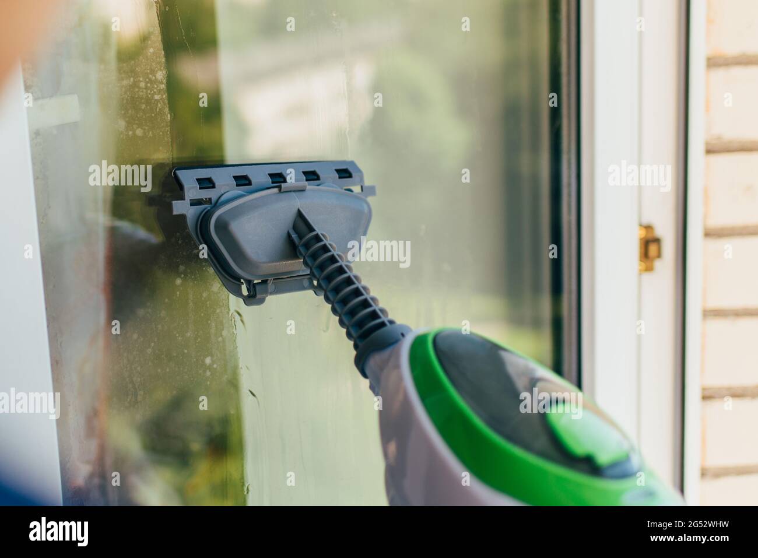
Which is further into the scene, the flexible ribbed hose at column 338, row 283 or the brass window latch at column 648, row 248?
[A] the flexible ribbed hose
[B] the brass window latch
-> [B] the brass window latch
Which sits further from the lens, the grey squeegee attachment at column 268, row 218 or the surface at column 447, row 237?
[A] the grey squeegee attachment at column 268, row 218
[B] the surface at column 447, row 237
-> [B] the surface at column 447, row 237
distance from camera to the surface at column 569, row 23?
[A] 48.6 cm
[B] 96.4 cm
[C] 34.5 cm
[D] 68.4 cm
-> [B] 96.4 cm
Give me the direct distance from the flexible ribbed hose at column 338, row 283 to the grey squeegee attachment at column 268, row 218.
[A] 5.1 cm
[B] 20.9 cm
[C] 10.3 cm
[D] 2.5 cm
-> [C] 10.3 cm
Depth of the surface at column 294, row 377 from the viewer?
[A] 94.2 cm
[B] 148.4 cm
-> [A] 94.2 cm
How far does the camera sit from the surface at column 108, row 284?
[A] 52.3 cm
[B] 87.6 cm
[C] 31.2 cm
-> [B] 87.6 cm
